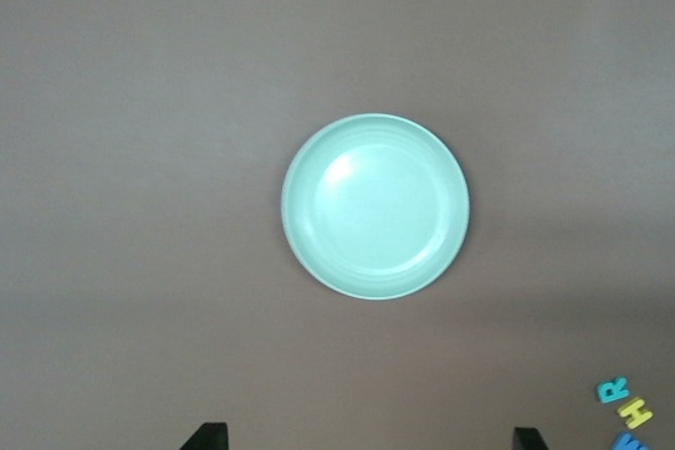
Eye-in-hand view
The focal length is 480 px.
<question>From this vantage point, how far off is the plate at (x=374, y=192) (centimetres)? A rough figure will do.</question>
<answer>53</answer>
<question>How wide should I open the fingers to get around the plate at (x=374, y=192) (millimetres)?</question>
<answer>199</answer>
